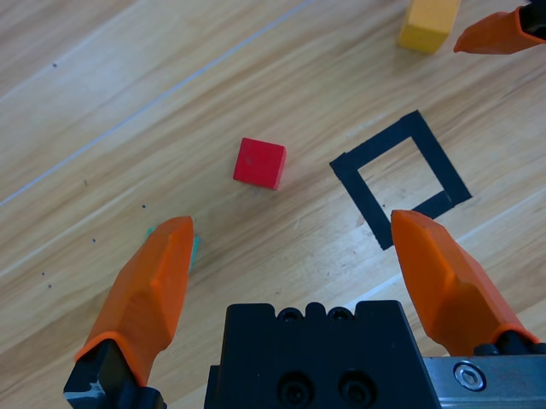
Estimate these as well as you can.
Does the red cube at (260, 159) measure less than 0.03 m from side to side? Answer yes or no. No
What's the distance between the red cube at (260, 159) and the yellow cube at (429, 20)? 0.193 m
Find the depth of the yellow cube at (429, 20). 0.294 m
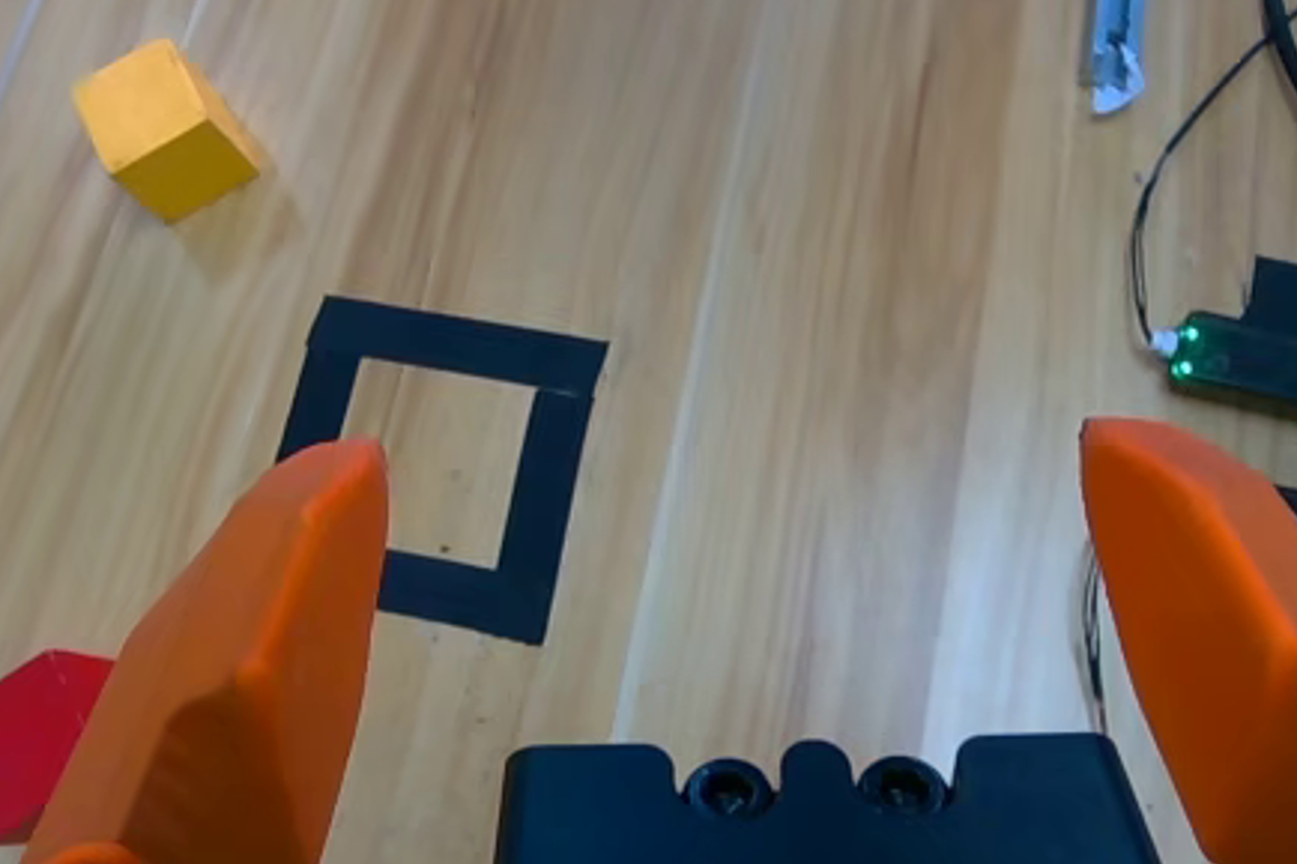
Does the yellow cube measure less than 0.07 m from side to side? Answer yes or no. Yes
Find the depth of the yellow cube. 0.389 m
